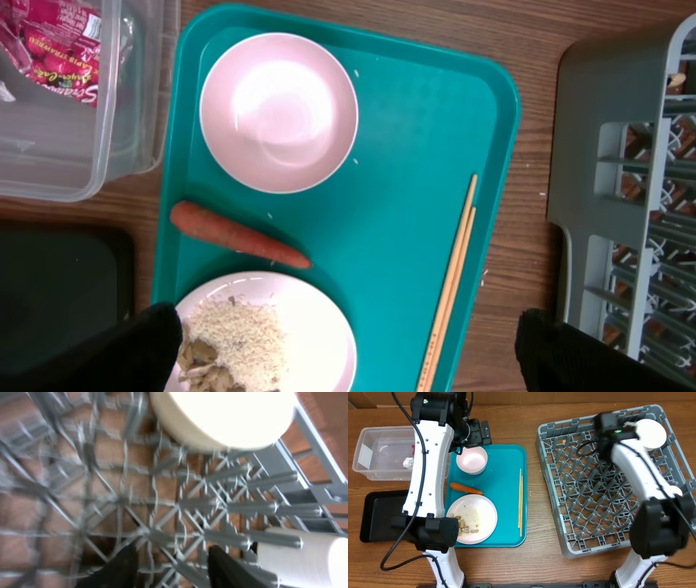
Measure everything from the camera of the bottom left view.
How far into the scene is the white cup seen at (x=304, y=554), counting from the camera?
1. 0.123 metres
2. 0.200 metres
2
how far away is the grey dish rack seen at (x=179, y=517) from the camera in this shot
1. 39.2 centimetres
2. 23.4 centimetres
2
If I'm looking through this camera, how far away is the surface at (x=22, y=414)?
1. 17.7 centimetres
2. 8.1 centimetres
1
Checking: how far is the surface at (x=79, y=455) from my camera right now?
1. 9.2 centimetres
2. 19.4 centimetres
2
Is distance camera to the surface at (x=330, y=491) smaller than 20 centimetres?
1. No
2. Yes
1
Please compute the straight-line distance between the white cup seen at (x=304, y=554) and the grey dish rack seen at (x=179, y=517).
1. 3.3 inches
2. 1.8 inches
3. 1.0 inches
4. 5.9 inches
4
